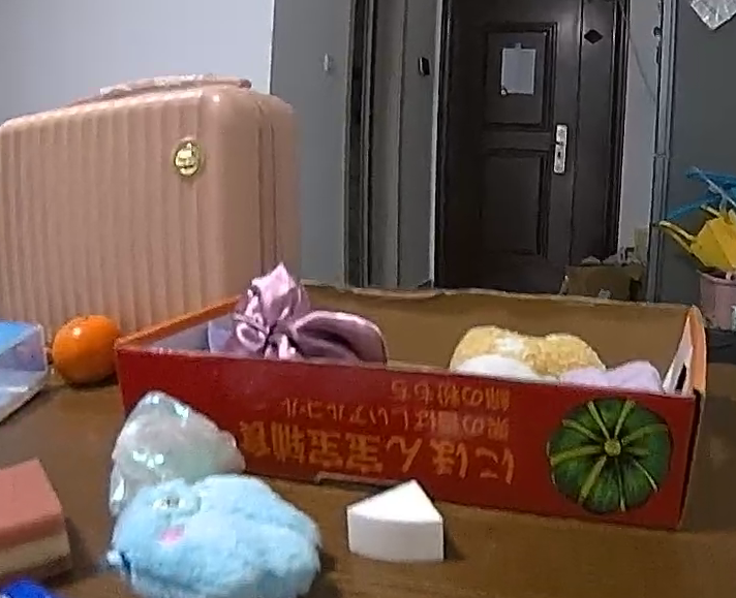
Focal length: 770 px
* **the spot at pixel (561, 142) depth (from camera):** 475.0 centimeters
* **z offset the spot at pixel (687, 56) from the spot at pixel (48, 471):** 235.2 centimeters
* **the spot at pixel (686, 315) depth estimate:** 52.7 centimeters
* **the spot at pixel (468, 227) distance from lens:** 504.3 centimeters
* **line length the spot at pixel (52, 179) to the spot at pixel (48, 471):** 33.7 centimeters
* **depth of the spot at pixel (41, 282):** 70.7 centimeters
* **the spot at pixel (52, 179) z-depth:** 68.4 centimeters
